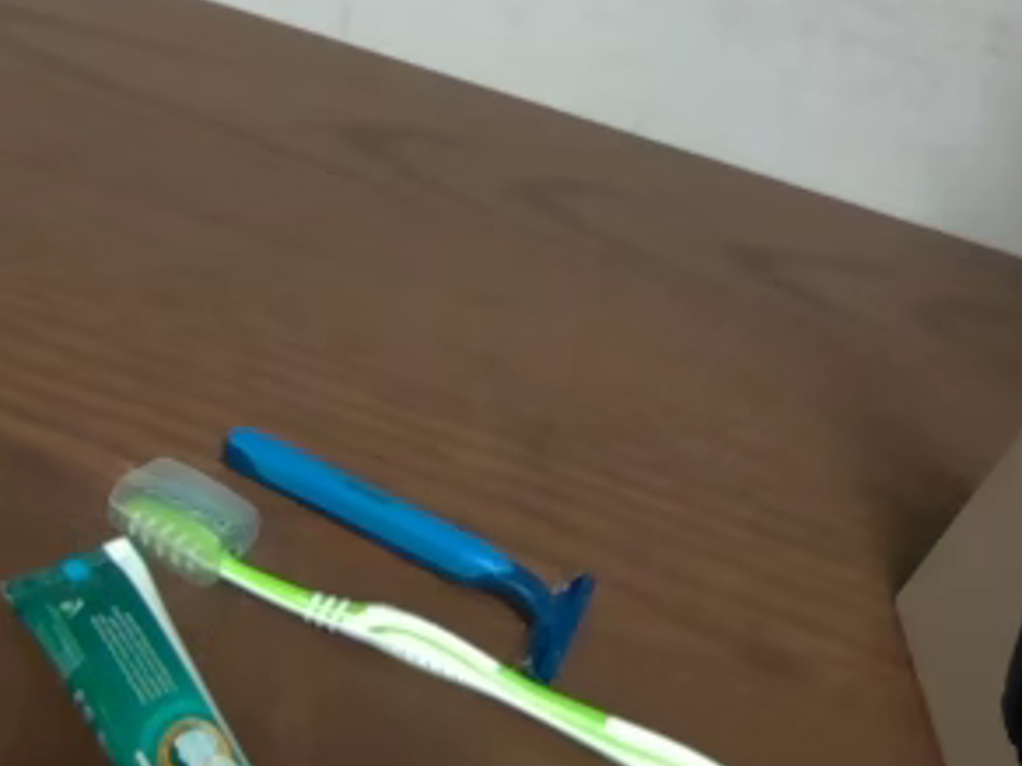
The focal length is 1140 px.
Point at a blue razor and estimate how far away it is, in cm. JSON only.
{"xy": [271, 459], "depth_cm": 32.7}
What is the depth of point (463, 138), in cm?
56.2
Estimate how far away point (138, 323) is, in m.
0.376
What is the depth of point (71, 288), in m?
0.381
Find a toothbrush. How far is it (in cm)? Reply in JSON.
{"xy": [169, 529], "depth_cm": 29.4}
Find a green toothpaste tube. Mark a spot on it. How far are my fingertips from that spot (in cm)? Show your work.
Where the fingertips would meet: at (433, 650), depth ≈ 9.5 cm
Green toothpaste tube: at (92, 610), depth ≈ 26.9 cm
Ahead = object depth − fingertip depth = 26.9 − 9.5 = 17.4 cm
Right of the fingertips ≈ -8.3 cm
Down from the fingertips ≈ 5.2 cm
Total distance = √(ahead² + right² + down²) = √(17.4² + (-8.3)² + 5.2²) = 20.0 cm
